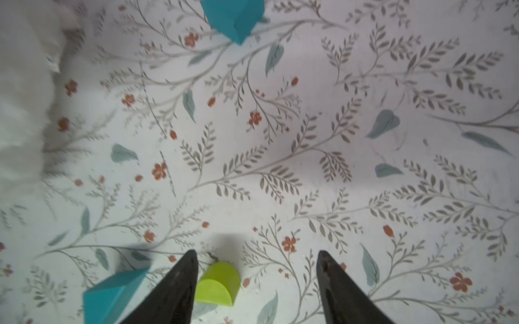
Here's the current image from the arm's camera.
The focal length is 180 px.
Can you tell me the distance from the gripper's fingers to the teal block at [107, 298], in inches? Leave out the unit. 5.9
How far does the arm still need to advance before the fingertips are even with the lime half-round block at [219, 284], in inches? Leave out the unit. 0.8
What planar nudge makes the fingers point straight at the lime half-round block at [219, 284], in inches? left 1.2 / down 2.1
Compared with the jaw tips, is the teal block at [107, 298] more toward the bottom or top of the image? bottom
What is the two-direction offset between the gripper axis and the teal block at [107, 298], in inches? left 5.0 / down 3.0
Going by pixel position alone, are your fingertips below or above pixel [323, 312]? above
